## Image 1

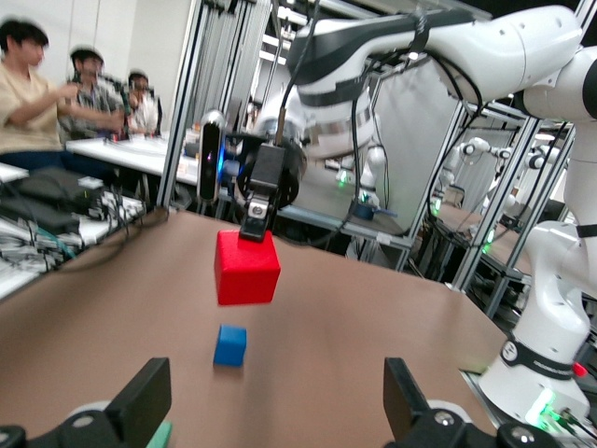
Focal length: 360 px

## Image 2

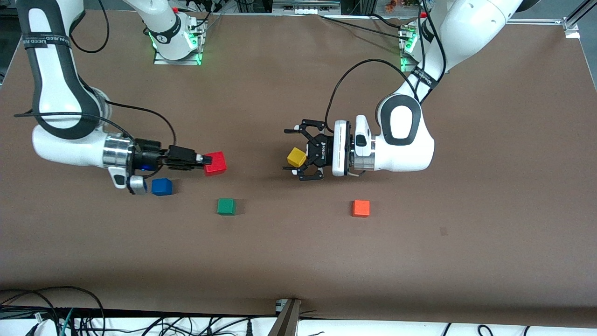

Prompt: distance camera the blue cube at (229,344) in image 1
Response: About 25.2 in.

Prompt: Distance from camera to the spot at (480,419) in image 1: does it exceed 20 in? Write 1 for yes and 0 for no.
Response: 1

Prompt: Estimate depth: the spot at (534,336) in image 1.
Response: About 29.1 in.

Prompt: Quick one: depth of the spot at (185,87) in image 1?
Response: About 51.9 in.

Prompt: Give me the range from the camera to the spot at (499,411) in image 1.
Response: About 29.5 in.

